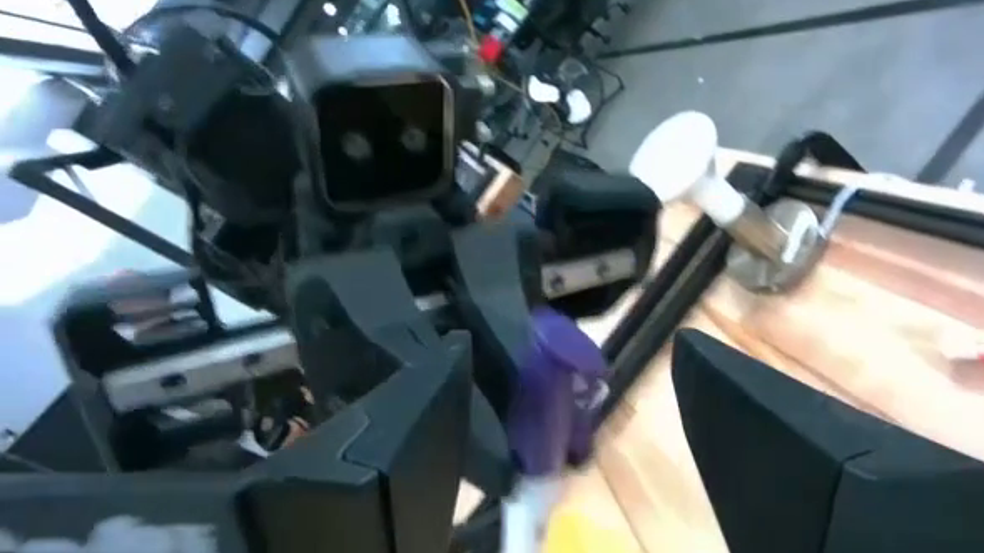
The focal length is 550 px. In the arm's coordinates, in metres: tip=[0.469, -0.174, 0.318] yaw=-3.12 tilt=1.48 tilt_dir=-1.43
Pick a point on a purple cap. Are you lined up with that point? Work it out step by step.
Purple cap: pixel (555, 385)
Where the gripper would land if it went straight down: below the picture
Offset right in the picture ≈ -0.011 m
Offset up in the picture ≈ 0.002 m
Picture right, in the arm's axes = (cos(yaw), sin(yaw)) = (cos(-3.12), sin(-3.12)) = (-1.000, -0.022)
Picture up, in the arm's axes = (-sin(yaw), cos(yaw)) = (0.022, -1.000)
Move = offset right × picture right + offset up × picture up = -0.011 × (-1.000, -0.022) + 0.002 × (0.022, -1.000) = (0.011, -0.002) m
Target = tip + move = (0.469, -0.174) + (0.011, -0.002) = (0.480, -0.176) m
Length of the move = √(0.011² + (-0.002)²) = 0.011 m
Lined up (within 0.02 m)? 0.011 < 0.02, so yes
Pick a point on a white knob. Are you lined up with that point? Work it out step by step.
White knob: pixel (679, 149)
Where the gripper would land if it went straight down: below the picture
Offset right in the picture ≈ 0.015 m
Offset up in the picture ≈ 0.373 m
Picture right, in the arm's axes = (cos(yaw), sin(yaw)) = (cos(-3.12), sin(-3.12)) = (-1.000, -0.022)
Picture up, in the arm's axes = (-sin(yaw), cos(yaw)) = (0.022, -1.000)
Move = offset right × picture right + offset up × picture up = 0.015 × (-1.000, -0.022) + 0.373 × (0.022, -1.000) = (-0.007, -0.373) m
Target = tip + move = (0.469, -0.174) + (-0.007, -0.373) = (0.462, -0.547) m
Length of the move = √((-0.007)² + (-0.373)²) = 0.373 m
Lined up (within 0.02 m)? 0.373 ≥ 0.02, so no
